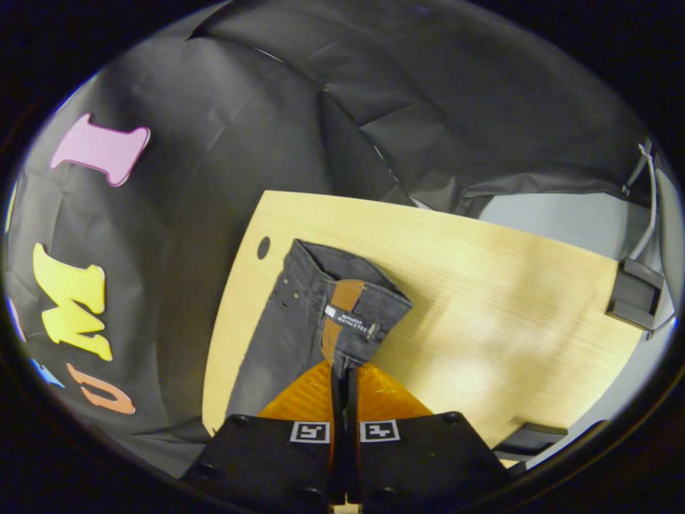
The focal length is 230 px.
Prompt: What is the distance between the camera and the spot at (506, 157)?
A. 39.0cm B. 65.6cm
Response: B.

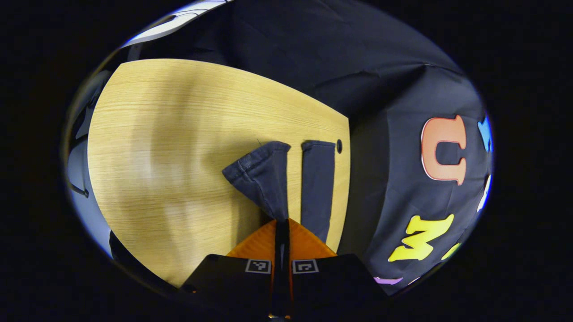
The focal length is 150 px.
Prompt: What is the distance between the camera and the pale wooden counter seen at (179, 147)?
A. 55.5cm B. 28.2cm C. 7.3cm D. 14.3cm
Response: D.

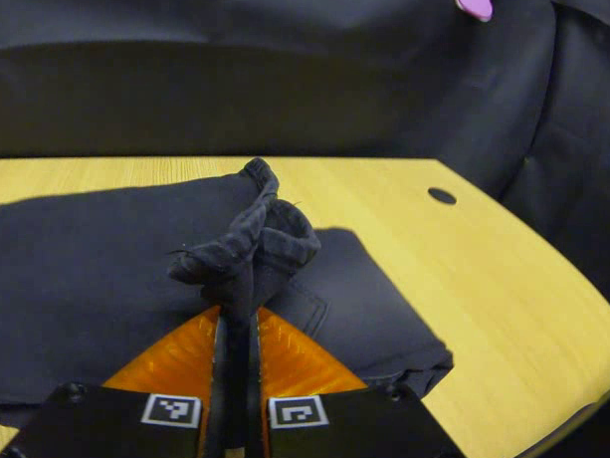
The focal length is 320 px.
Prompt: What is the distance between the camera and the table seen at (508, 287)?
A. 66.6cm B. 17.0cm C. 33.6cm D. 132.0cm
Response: C.

